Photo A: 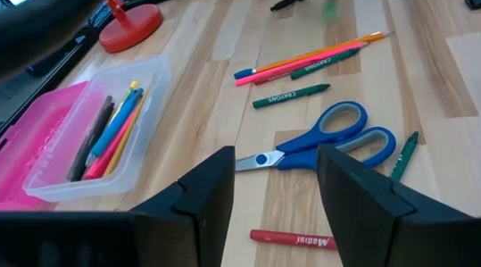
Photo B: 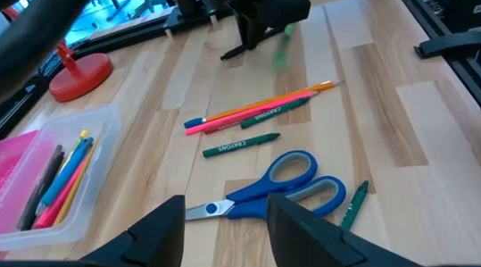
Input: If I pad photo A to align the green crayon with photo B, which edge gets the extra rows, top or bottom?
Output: top
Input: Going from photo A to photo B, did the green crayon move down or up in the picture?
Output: down
